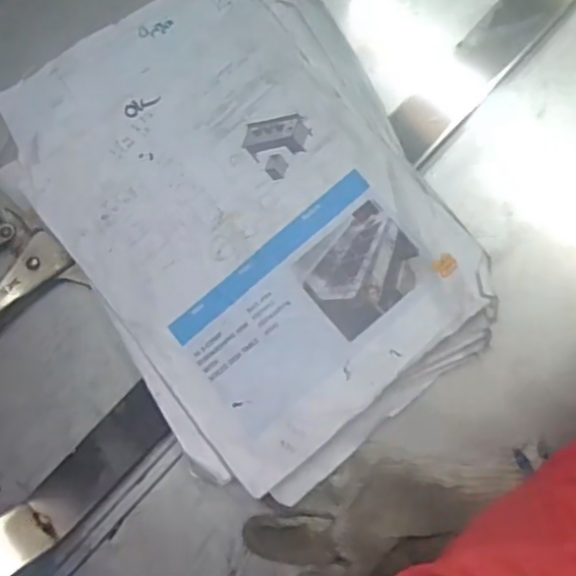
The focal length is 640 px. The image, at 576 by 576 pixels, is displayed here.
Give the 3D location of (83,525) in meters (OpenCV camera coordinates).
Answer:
(-0.143, 0.166, 0.461)

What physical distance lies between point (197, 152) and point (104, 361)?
165 mm

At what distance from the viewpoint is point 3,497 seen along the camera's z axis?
1.558ft

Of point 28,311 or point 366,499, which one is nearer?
point 366,499

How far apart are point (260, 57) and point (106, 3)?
129 millimetres

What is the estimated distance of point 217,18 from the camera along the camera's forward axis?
1.517 ft

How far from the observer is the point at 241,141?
44.5 cm

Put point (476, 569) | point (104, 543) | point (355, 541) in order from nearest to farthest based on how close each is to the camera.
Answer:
point (476, 569) → point (355, 541) → point (104, 543)

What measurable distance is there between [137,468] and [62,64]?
0.981 feet

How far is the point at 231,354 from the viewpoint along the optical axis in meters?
0.432

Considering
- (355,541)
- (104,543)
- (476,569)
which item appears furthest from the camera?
(104,543)

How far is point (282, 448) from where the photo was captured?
0.420m

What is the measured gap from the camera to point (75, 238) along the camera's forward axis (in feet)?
1.458

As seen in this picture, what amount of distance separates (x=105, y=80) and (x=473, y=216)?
0.283 m

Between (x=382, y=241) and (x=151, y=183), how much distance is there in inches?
6.63

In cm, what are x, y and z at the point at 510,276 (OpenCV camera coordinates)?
(15.3, -0.8, 43.6)

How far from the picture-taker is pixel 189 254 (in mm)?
441

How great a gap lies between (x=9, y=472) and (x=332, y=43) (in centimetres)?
38.7

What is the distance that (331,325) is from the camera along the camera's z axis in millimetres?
423

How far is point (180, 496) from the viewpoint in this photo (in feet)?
1.495

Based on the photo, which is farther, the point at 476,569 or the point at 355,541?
the point at 355,541

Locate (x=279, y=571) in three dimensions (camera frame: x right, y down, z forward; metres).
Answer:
(-0.006, 0.195, 0.454)
